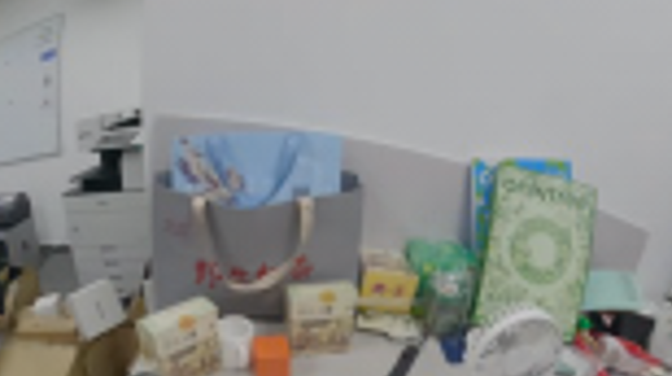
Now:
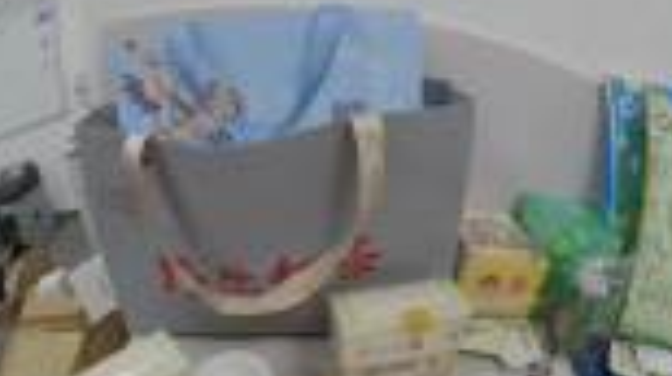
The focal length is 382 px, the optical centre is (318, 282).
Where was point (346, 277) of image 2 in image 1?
[295, 279]
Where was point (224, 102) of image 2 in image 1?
[235, 182]
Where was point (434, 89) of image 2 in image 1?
[348, 179]
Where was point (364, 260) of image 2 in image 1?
[303, 270]
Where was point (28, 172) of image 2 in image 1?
[20, 203]
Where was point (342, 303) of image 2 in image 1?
[291, 287]
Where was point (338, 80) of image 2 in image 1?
[296, 175]
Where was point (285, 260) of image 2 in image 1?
[264, 265]
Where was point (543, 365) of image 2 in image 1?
[417, 339]
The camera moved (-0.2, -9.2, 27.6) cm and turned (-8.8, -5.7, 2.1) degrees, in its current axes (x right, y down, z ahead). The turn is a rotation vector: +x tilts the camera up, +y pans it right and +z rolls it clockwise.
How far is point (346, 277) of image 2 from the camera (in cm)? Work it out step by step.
In image 1: (295, 279)
Lens distortion: small
Without the rotation = (295, 279) rotated by (8.8, 5.7, -2.1) degrees = (332, 220)
Parallax in y = 220 − 277 = -57 px
Pixels from centre = 220 − 282 = -62 px
Depth = (focal length × move down − pixels from centre × move ahead) ÷ parallax = (382 × (-9.2) − (-62) × 27.6) ÷ (-57) = (-3514.4 − (-1711.2)) ÷ (-57) = -1803.2 ÷ (-57) = 31.6 cm
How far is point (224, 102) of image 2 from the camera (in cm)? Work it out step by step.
In image 1: (235, 182)
Lens distortion: too large to triangulate
Estimated depth ≈ 29.8 cm
